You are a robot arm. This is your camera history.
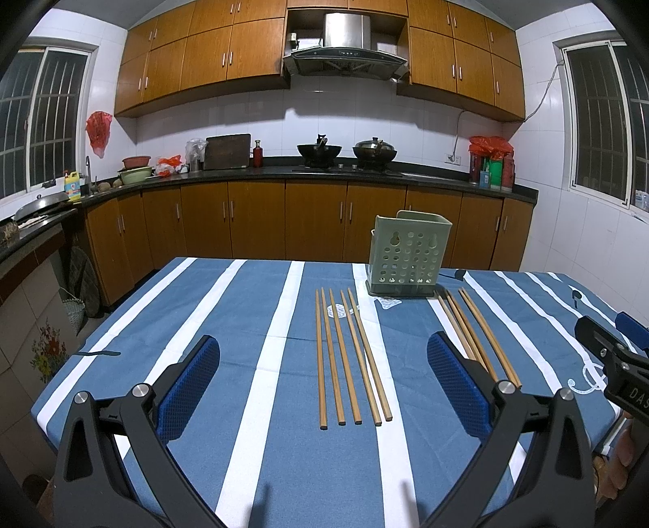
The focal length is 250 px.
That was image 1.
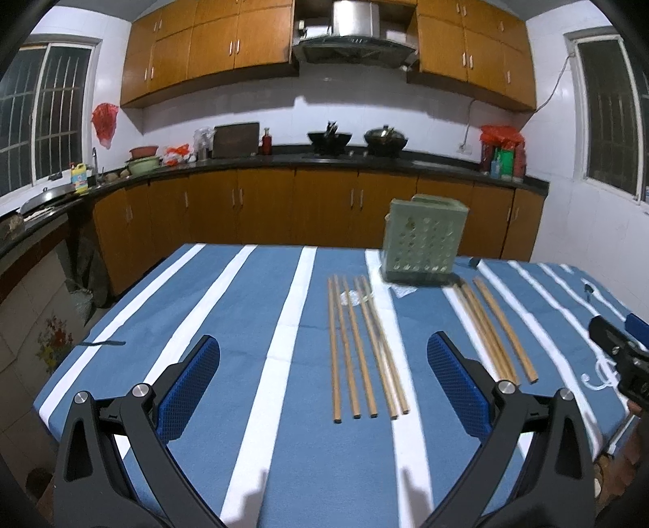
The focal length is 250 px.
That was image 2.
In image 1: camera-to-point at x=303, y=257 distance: 1.67 metres
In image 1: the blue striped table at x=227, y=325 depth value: 0.34 metres
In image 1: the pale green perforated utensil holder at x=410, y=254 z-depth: 0.41 metres
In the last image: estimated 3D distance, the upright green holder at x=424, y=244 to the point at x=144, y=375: 0.43 metres
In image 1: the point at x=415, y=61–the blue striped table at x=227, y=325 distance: 1.97 metres
